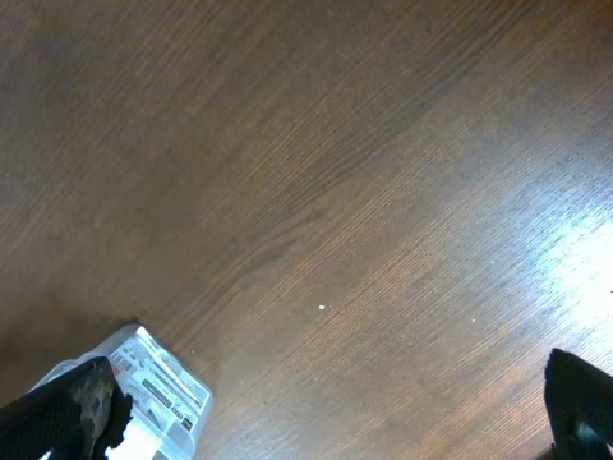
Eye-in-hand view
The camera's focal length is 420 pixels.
Q1. Please tell me whether the point at (193, 104) or the point at (276, 421) is farther from the camera.
A) the point at (276, 421)
B) the point at (193, 104)
A1. A)

